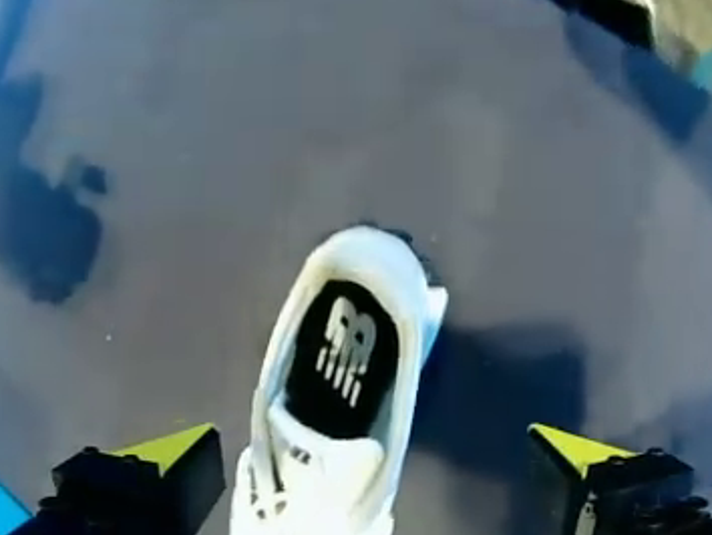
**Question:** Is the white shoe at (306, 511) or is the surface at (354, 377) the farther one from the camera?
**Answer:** The surface at (354, 377)

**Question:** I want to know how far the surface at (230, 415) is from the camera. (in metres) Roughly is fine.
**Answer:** 0.29m

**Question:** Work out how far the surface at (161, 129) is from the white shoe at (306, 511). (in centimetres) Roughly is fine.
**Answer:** 30cm

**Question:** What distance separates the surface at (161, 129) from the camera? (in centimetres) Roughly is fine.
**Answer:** 31cm

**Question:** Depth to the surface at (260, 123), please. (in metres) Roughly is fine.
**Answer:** 0.30m

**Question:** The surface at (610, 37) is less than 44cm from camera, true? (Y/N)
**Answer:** Y

